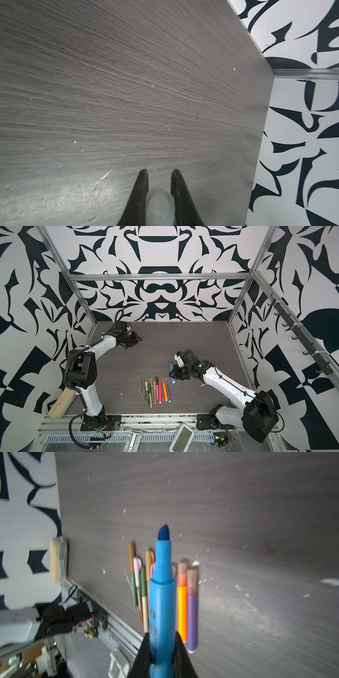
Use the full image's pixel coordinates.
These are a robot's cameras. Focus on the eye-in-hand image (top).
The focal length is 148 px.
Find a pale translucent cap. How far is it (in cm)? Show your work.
Pixel: (159, 207)
Edges: (145, 210), (175, 210)
Apparent span = 175 - 145 = 30 px
Physical span ~ 1.2 cm
Distance from the camera = focal length * physical span / apparent span = 148 * 1.2 / 30 = 5.9 cm
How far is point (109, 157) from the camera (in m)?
0.180
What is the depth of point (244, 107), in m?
0.449
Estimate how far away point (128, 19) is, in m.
0.176
